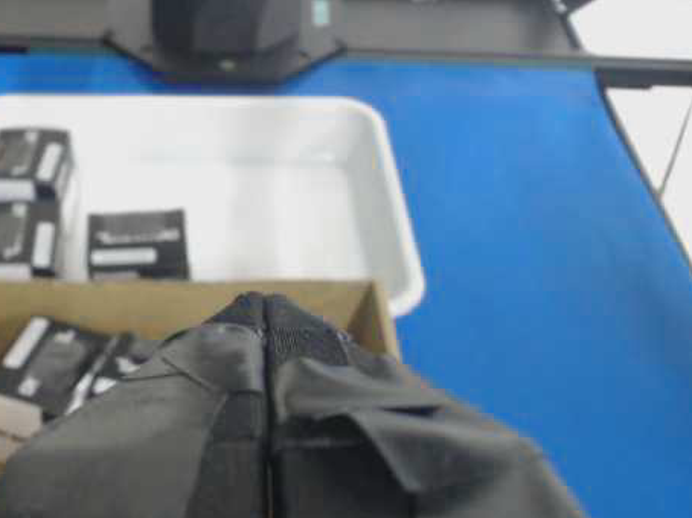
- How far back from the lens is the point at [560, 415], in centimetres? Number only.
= 55.9
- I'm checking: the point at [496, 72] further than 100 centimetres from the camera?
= no
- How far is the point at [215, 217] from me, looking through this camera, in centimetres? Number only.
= 66.4
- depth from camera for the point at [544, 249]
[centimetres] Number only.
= 66.9
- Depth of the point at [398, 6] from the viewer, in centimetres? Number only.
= 91.6
